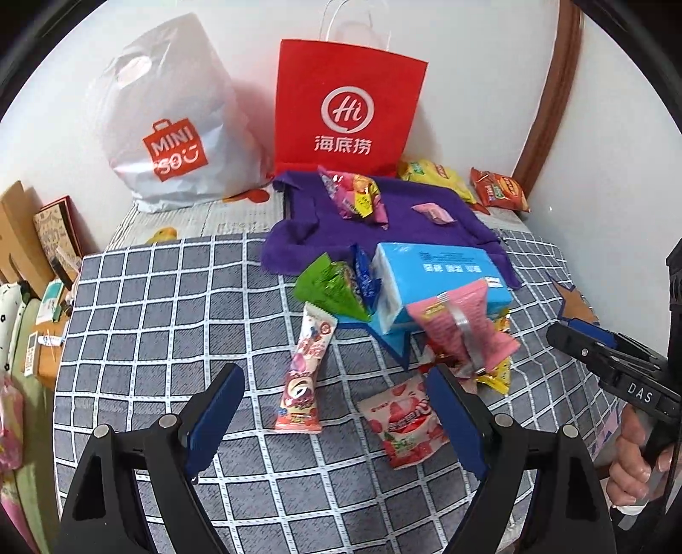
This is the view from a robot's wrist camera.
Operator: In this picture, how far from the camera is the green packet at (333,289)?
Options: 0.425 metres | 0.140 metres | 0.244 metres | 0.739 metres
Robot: 0.244 metres
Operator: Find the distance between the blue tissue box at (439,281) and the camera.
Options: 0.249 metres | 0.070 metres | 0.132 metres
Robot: 0.249 metres
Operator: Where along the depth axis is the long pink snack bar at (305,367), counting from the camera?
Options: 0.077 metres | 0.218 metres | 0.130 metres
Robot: 0.218 metres
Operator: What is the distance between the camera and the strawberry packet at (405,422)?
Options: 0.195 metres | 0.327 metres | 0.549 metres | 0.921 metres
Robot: 0.195 metres
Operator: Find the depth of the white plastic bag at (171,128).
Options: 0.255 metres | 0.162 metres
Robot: 0.255 metres
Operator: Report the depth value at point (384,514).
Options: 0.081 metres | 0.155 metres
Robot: 0.155 metres
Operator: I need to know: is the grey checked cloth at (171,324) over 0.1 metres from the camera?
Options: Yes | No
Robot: Yes
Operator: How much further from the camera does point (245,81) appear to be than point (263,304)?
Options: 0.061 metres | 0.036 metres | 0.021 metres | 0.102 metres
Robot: 0.061 metres
